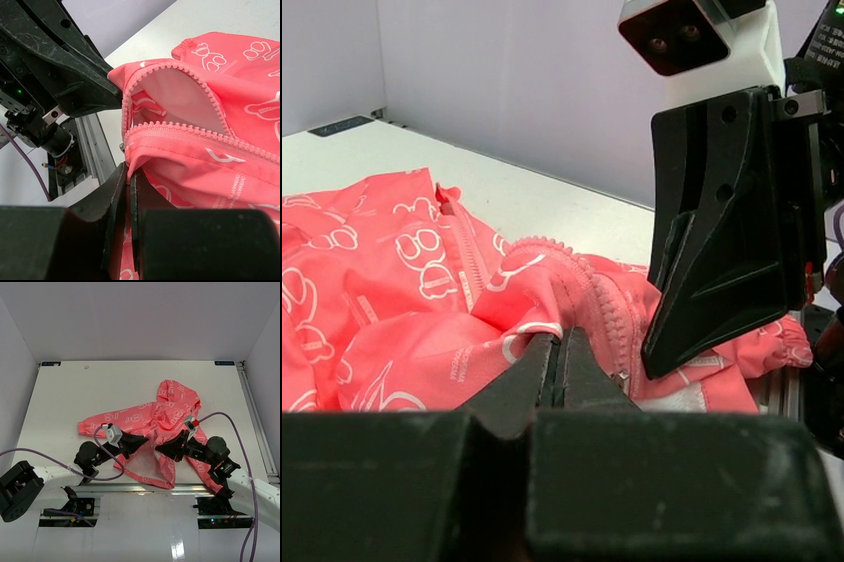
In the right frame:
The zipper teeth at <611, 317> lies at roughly 16.6 cm from the camera.
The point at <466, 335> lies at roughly 15.3 cm from the camera.
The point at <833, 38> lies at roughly 22.8 cm from the camera.
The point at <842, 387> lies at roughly 42.3 cm from the camera.
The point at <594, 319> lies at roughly 15.8 cm from the camera.
